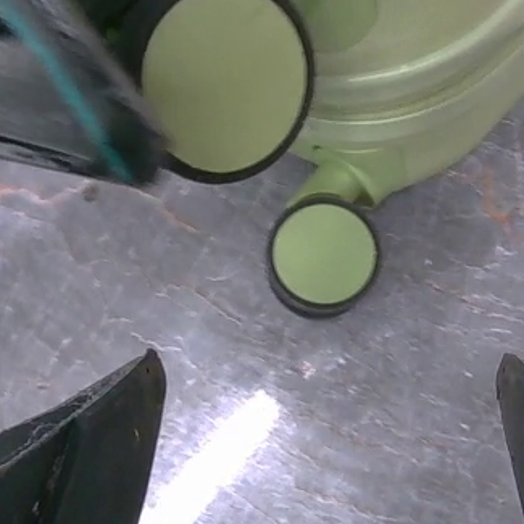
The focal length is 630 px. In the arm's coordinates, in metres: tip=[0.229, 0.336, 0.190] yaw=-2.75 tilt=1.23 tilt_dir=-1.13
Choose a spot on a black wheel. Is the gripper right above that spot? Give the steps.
Black wheel: pixel (215, 45)
Spot straight below the gripper: (380, 450)
Error right in the image ≈ -0.024 m
Error up in the image ≈ 0.074 m
Image right, in the arm's axes = (cos(yaw), sin(yaw)) = (cos(-2.75), sin(-2.75)) = (-0.924, -0.382)
Image up, in the arm's axes = (-sin(yaw), cos(yaw)) = (0.382, -0.924)
Move = error right × image right + error up × image up = -0.024 × (-0.924, -0.382) + 0.074 × (0.382, -0.924) = (0.050, -0.059) m
New position = tip + move = (0.229, 0.336) + (0.050, -0.059) = (0.279, 0.277) m
Length of the move = √(0.050² + (-0.059)²) = 0.077 m
Lined up (within 0.02 m)? 0.077 ≥ 0.02, so no
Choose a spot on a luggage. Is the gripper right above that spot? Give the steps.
Luggage: pixel (432, 5)
Spot straight below the gripper: (380, 450)
Error right in the image ≈ 0.031 m
Error up in the image ≈ 0.126 m
Image right, in the arm's axes = (cos(yaw), sin(yaw)) = (cos(-2.75), sin(-2.75)) = (-0.924, -0.382)
Image up, in the arm's axes = (-sin(yaw), cos(yaw)) = (0.382, -0.924)
Move = error right × image right + error up × image up = 0.031 × (-0.924, -0.382) + 0.126 × (0.382, -0.924) = (0.019, -0.128) m
New position = tip + move = (0.229, 0.336) + (0.019, -0.128) = (0.248, 0.208) m
Length of the move = √(0.019² + (-0.128)²) = 0.129 m
Lined up (within 0.02 m)? 0.129 ≥ 0.02, so no
